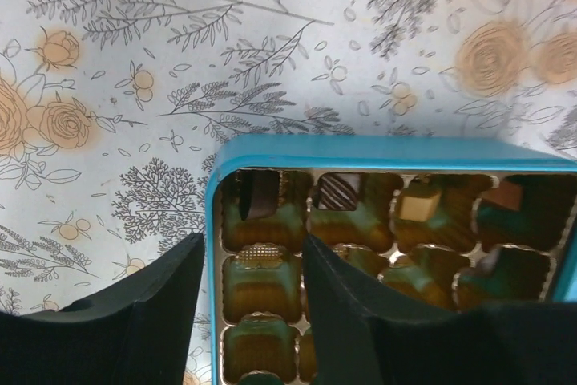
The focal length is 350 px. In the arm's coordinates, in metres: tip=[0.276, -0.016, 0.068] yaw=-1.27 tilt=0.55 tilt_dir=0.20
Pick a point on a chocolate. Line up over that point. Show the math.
Chocolate: at (337, 184)
Going straight down, the gripper lands at: (250, 214)
Offset right in the image ≈ 0.046 m
Offset up in the image ≈ 0.014 m
Image right, in the arm's axes = (cos(yaw), sin(yaw)) = (cos(-1.27), sin(-1.27)) = (0.296, -0.955)
Image up, in the arm's axes = (-sin(yaw), cos(yaw)) = (0.955, 0.296)
Move = offset right * image right + offset up * image up = 0.046 * (0.296, -0.955) + 0.014 * (0.955, 0.296) = (0.027, -0.040) m
New position = tip + move = (0.276, -0.016) + (0.027, -0.040) = (0.303, -0.056) m
Length of the move = sqrt(0.027^2 + (-0.040)^2) = 0.048 m
Lined up to begin with (within 0.02 m)? 0.048 >= 0.02, so no
